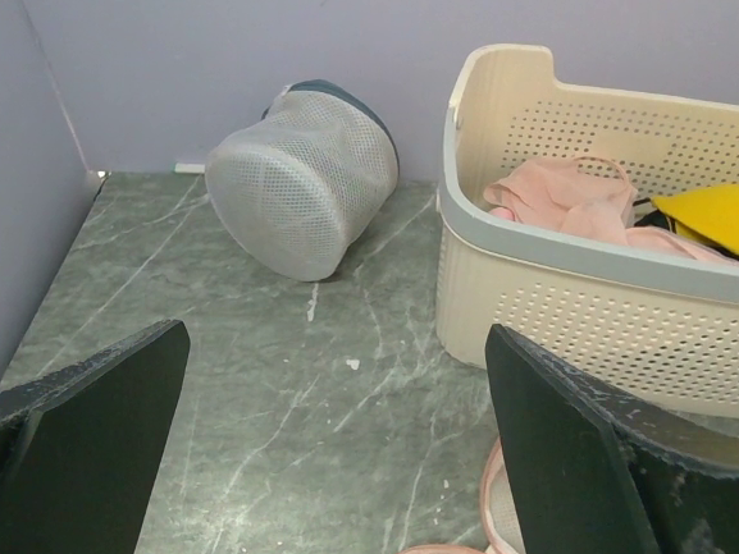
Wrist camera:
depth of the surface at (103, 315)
21.6 in
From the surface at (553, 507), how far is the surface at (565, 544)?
0.3 in
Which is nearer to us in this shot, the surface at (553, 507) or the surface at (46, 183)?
the surface at (553, 507)
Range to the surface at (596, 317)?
16.0 in
